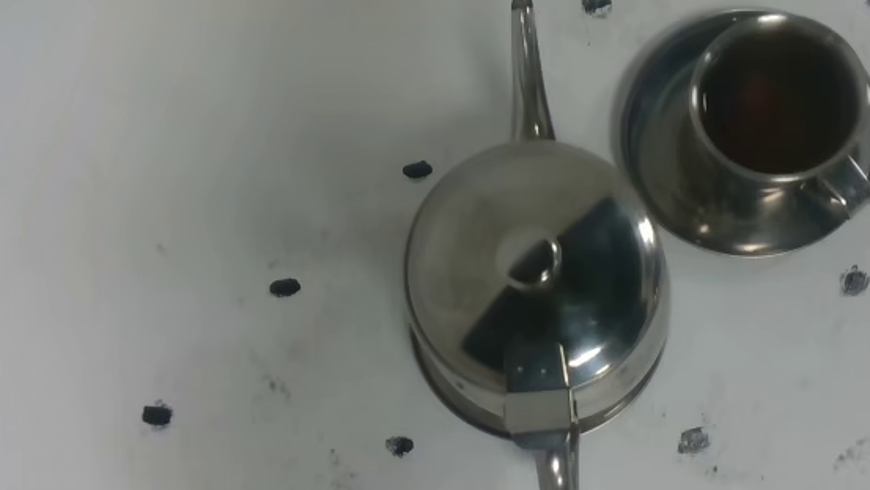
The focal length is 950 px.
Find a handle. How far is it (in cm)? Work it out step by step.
Pixel: (844, 183)
Edge pixels: (833, 199), (864, 172)
Span in the image = √((864 - 833)² + (199 - 172)²) = 41 px
Real span ≈ 1.4 cm
Depth = focal length × real span / span in the image = 950 × 1.4 / 41 = 32.4 cm
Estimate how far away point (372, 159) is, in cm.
36.4
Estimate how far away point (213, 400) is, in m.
0.347
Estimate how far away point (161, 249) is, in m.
0.362
